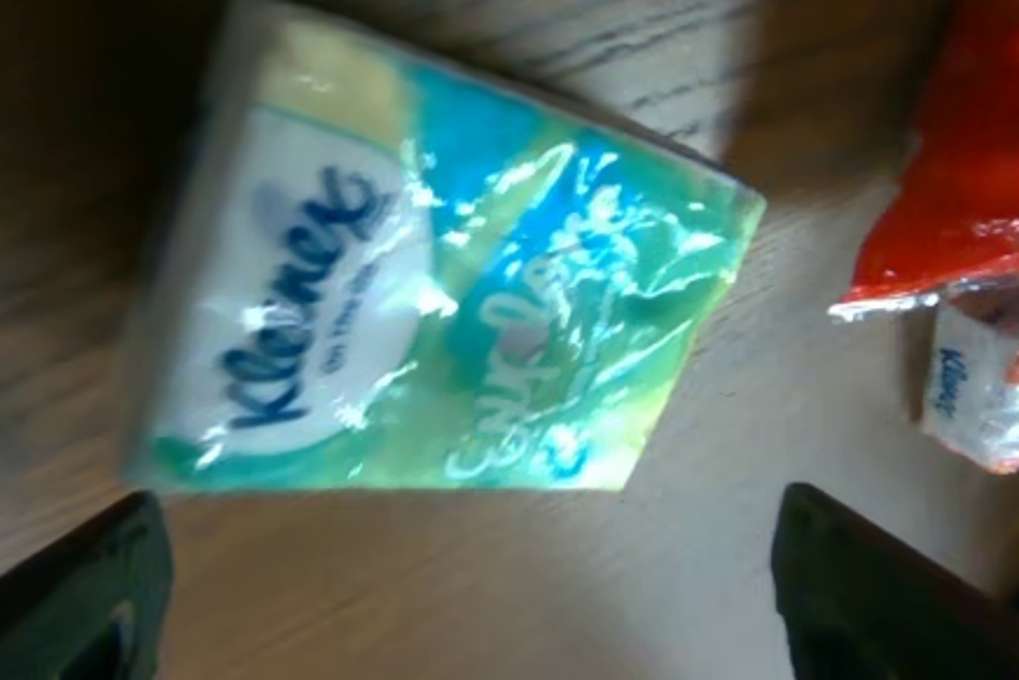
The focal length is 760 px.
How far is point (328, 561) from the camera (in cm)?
13.9
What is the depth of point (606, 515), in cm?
17.2
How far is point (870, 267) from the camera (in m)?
0.144
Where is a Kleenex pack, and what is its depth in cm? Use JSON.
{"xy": [452, 255], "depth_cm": 8.4}
